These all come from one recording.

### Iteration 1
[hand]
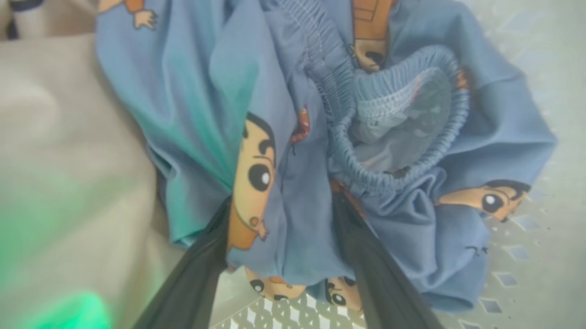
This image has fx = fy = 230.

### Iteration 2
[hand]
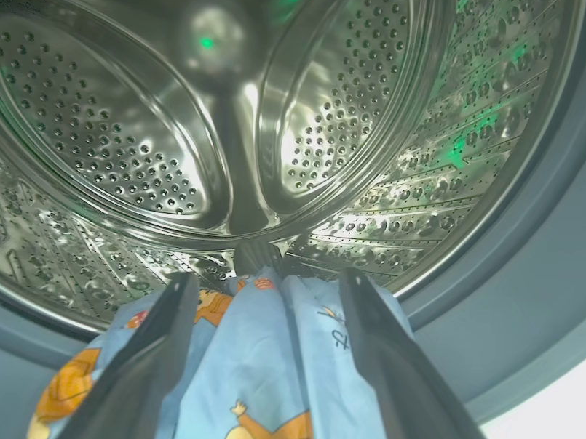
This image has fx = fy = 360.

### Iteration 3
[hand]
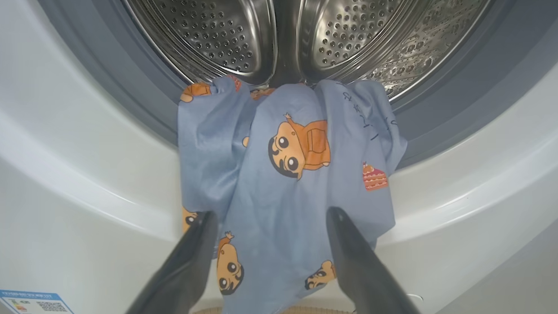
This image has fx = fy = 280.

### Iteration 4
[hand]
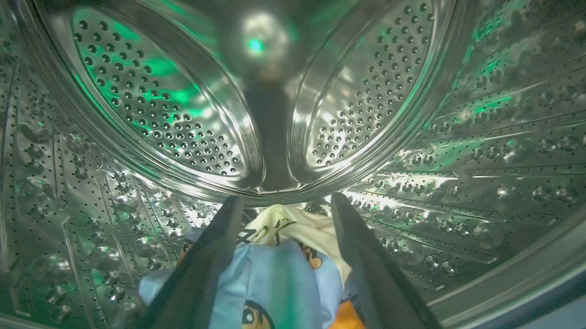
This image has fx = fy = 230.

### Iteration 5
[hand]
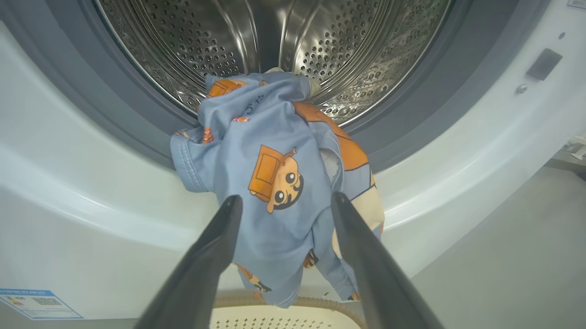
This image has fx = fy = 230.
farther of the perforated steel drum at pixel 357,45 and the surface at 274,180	The perforated steel drum at pixel 357,45.
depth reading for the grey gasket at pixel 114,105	136 mm.
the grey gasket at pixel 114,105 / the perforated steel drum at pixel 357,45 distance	455 mm.
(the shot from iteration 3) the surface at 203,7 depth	436 mm.
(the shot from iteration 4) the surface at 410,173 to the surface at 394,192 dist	33 mm.
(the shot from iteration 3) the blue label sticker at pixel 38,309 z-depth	276 mm.
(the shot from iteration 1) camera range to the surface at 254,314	139 mm.
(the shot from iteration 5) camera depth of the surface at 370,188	188 mm.
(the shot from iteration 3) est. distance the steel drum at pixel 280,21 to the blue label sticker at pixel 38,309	494 mm.
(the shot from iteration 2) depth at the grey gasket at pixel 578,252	155 mm.
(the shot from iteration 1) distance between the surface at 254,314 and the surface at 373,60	161 mm.
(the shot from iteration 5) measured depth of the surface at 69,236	173 mm.
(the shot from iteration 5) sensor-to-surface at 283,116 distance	182 mm.
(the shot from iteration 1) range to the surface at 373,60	104 mm.
